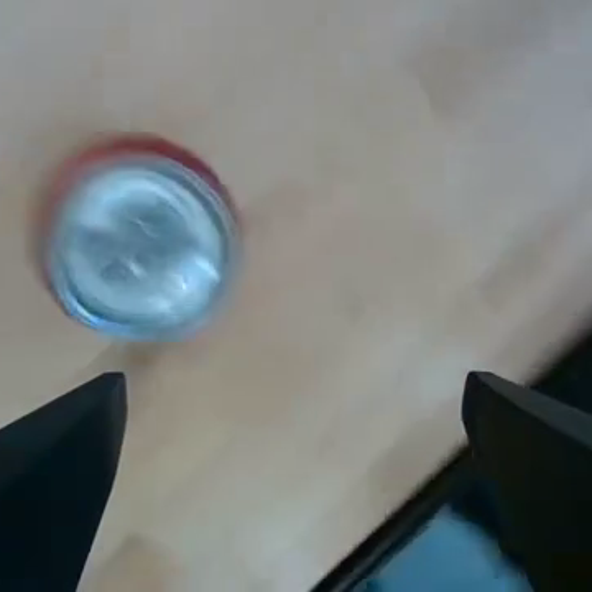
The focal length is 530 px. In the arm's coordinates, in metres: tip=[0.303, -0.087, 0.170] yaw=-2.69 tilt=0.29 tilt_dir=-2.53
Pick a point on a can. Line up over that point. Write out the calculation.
Can: pixel (142, 227)
Going straight down, the gripper lands at: (163, 239)
Error right in the image ≈ -0.010 m
Error up in the image ≈ 0.006 m
Image right, in the arm's axes = (cos(yaw), sin(yaw)) = (cos(-2.69), sin(-2.69)) = (-0.900, -0.436)
Image up, in the arm's axes = (-sin(yaw), cos(yaw)) = (0.436, -0.900)
Move = error right × image right + error up × image up = -0.010 × (-0.900, -0.436) + 0.006 × (0.436, -0.900) = (0.012, -0.001) m
Target = tip + move = (0.303, -0.087) + (0.012, -0.001) = (0.315, -0.088) m
Length of the move = √(0.012² + (-0.001)²) = 0.012 m
Lined up before the move (within 0.02 m)? 0.012 < 0.02, so yes
